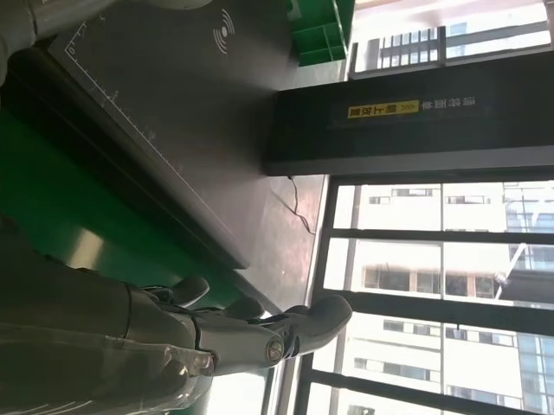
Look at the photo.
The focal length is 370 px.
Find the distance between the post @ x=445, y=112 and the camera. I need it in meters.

approx. 0.474 m

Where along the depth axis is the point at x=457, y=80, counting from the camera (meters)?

approx. 0.491 m

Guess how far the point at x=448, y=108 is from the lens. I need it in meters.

approx. 0.476 m

